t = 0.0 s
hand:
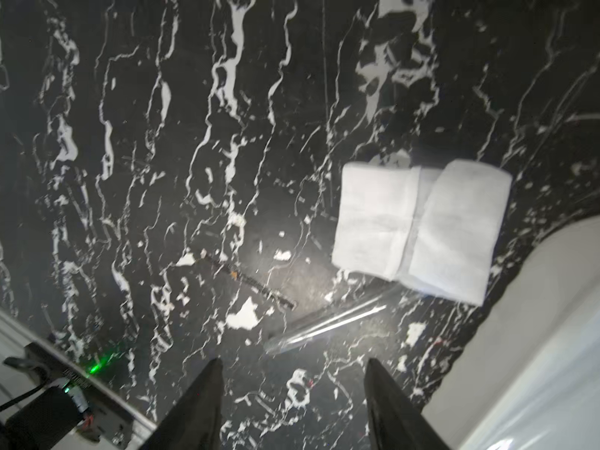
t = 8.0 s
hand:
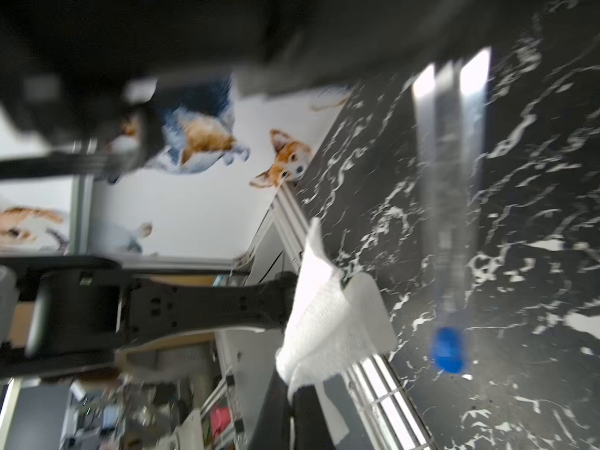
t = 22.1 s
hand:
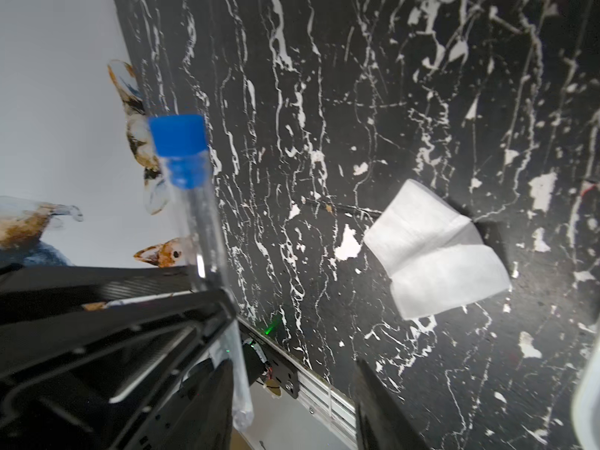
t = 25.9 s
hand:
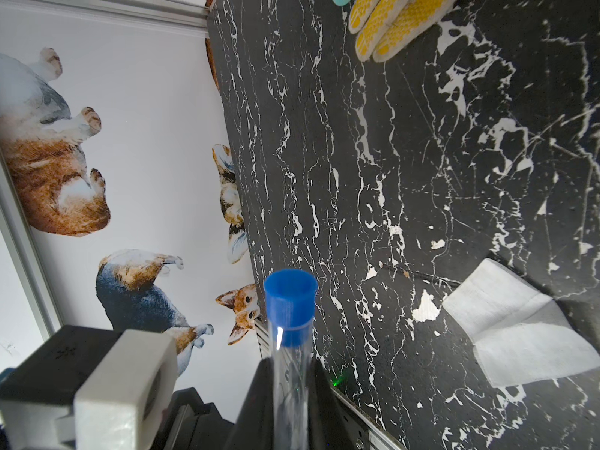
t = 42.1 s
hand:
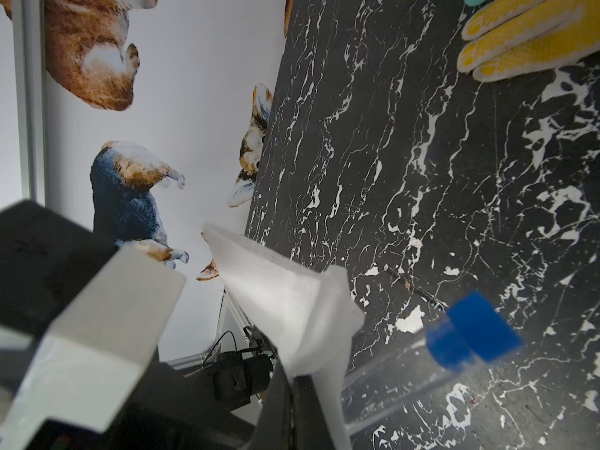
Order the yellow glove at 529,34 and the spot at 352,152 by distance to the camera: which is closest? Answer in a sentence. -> The nearer to the camera, of the yellow glove at 529,34 and the spot at 352,152, is the yellow glove at 529,34.
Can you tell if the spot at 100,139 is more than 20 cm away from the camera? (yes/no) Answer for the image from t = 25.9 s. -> yes
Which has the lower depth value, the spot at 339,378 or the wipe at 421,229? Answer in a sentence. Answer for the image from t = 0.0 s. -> Depth-wise, of the spot at 339,378 and the wipe at 421,229, the nearer is the wipe at 421,229.
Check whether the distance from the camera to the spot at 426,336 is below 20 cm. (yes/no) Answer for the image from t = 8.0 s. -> no
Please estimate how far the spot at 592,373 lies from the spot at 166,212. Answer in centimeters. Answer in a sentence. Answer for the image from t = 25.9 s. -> The spot at 166,212 lies at a distance from the spot at 592,373 of about 65.7 cm.
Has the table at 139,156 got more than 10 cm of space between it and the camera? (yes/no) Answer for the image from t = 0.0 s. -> yes
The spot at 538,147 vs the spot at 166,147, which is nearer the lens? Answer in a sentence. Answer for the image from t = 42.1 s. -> Of the spot at 538,147 and the spot at 166,147, the shallower in depth is the spot at 538,147.
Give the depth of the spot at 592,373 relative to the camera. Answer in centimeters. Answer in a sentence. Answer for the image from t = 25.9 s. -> Looking through the camera, the spot at 592,373 is about 18.9 cm away.
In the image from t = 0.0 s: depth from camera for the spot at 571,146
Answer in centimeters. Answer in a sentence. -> Along the camera's viewing axis, the spot at 571,146 is 13.7 cm out.
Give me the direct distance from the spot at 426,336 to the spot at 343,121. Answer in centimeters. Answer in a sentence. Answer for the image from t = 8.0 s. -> distance from the spot at 426,336 to the spot at 343,121 is roughly 38.0 cm
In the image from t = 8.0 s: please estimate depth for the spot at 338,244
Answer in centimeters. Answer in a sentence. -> The camera is separated from the spot at 338,244 by 48.4 cm.
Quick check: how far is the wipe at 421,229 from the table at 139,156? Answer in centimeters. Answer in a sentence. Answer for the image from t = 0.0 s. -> The Euclidean distance from the wipe at 421,229 to the table at 139,156 measures 23.3 cm.
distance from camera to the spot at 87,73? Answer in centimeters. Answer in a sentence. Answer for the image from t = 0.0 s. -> The camera is separated from the spot at 87,73 by 21.1 cm.
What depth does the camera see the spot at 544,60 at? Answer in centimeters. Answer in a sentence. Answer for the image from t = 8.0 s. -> Along the camera's viewing axis, the spot at 544,60 is 28.3 cm out.
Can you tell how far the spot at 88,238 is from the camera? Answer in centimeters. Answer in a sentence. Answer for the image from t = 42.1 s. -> From the lens, the spot at 88,238 is about 6.8 cm away.
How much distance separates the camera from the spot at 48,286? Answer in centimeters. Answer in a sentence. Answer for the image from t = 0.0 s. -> Measured from the camera, the spot at 48,286 is 30.9 cm away.
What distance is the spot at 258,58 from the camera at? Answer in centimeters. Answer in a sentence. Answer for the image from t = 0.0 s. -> The distance between the camera and the spot at 258,58 comes out to 17.0 cm.
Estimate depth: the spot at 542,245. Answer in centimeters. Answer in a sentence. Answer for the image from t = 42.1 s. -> From the lens, the spot at 542,245 is about 21.4 cm away.
